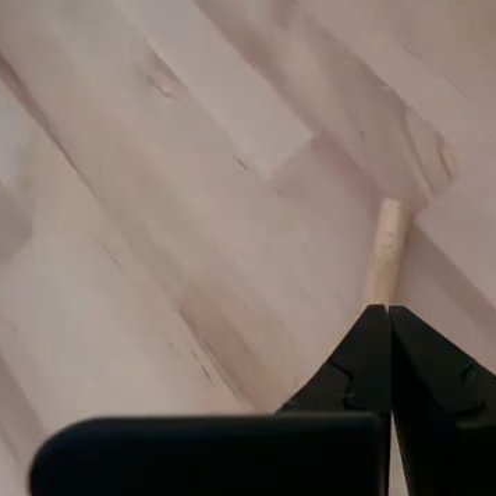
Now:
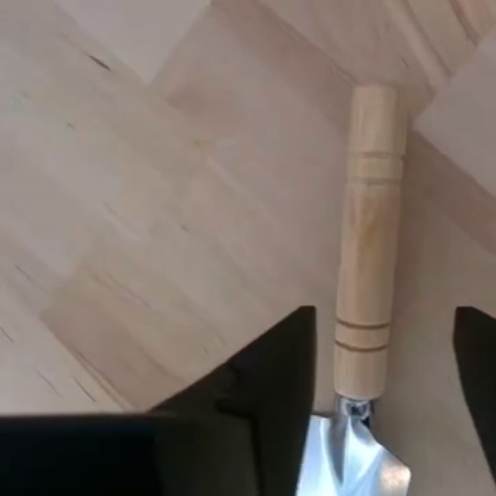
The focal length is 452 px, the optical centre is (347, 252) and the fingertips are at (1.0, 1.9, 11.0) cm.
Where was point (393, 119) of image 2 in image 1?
[402, 215]
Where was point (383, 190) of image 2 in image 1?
[392, 251]
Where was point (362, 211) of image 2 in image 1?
[379, 262]
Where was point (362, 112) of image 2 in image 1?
[387, 211]
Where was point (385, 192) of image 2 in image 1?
[392, 252]
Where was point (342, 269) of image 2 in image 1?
[365, 294]
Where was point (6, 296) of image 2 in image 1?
[156, 288]
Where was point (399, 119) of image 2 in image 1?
[405, 215]
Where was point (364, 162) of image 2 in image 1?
[384, 237]
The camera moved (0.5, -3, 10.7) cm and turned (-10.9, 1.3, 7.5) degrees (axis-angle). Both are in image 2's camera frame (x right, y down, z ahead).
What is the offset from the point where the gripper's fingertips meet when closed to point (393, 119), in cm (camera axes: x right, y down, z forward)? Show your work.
Same point in image 1: (402, 215)
Lens distortion: small, but the parallax is too slight for a reliable depth
Estimated depth: about 13.8 cm
Right of the camera = (x - centre x) * depth / focal length = (393 - 347) * 13.8 / 452 = 1.4 cm
Down from the camera = (y - centre y) * depth / focal length = (119 - 252) * 13.8 / 452 = -4.1 cm
Offset = (right, down, depth) - fingertips = (1.4, -4.1, 13.8) - (1.0, 1.9, 11.0) = (0.4, -6.0, 2.8) cm
Is that point where the fingertips would close? no
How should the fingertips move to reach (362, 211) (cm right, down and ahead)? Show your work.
Same point in image 1: (379, 262)
Lens distortion: small
With the camera's turn undone = (379, 262) rotated by (10.9, -1.3, -7.5) degrees = (364, 172)
Disparity in y = 172 - 211 = -39 px
Pixels from centre = 172 - 252 = -80 px
Depth = (focal length * move down - pixels from centre * move ahead) / disparity = (452 * (-3) - (-80) * 10.7) / (-39) = (-1356 - (-856)) / (-39) = -500 / (-39) = 12.8 cm
Right of the camera = (x - centre x) * depth / focal length = (362 - 347) * 12.8 / 452 = 0.4 cm
Down from the camera = (y - centre y) * depth / focal length = (211 - 252) * 12.8 / 452 = -1.2 cm
Offset = (right, down, depth) - fingertips = (0.4, -1.2, 12.8) - (1.0, 1.9, 11.0) = (-0.6, -3.1, 1.8) cm
Is that point where the fingertips would close? no
